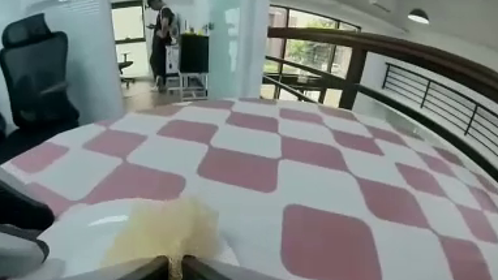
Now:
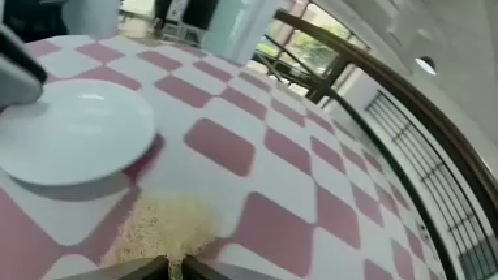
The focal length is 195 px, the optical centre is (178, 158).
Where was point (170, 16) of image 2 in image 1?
[168, 70]
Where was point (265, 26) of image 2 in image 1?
[263, 49]
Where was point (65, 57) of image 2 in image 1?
[74, 163]
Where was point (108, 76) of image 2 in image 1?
[135, 179]
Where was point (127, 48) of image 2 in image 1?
[144, 127]
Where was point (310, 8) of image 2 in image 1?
[291, 14]
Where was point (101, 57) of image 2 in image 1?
[117, 150]
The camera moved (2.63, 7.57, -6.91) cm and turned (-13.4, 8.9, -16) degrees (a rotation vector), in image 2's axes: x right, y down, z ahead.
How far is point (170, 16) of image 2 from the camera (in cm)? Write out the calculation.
Same point in image 1: (168, 70)
Lens distortion: too large to triangulate
Estimated depth ≈ 266.9 cm
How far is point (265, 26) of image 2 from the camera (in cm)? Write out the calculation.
Same point in image 1: (263, 49)
Lens distortion: too large to triangulate
Estimated depth ≈ 115.6 cm
